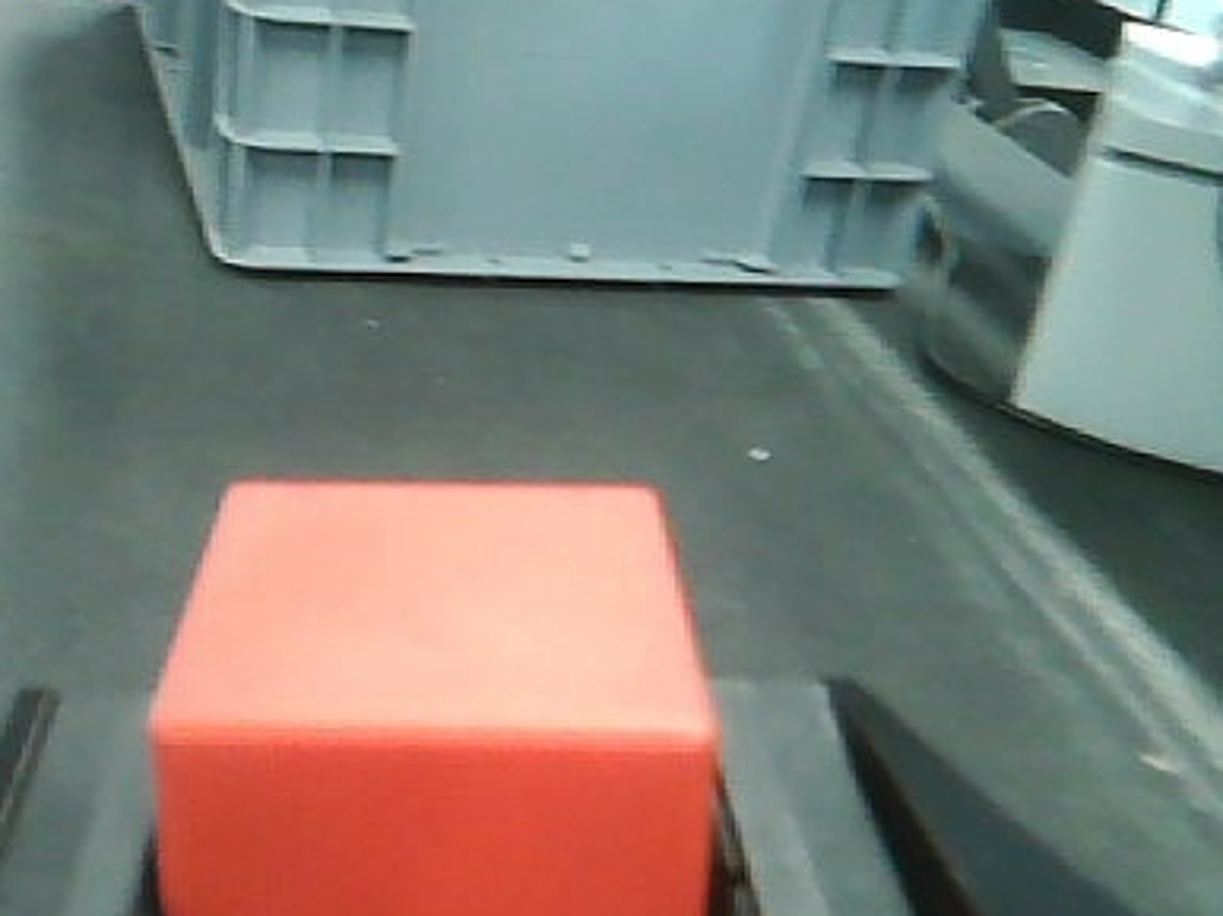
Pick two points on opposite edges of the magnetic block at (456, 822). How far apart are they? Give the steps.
Real size ≈ 3.2 cm
Edge pixels: (156, 822), (717, 822)
Apparent size = 717 - 156 = 561 px
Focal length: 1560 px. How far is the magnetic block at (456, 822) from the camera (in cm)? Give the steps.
Depth = focal length × real size / apparent size = 1560 × 3.2 / 561 = 8.9 cm
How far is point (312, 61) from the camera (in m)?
0.739
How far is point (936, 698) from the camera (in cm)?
54.9
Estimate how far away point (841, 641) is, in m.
0.573
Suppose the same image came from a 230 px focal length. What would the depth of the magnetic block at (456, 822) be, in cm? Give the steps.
Depth = focal length × real size / apparent size = 230 × 3.2 / 561 = 1.3 cm
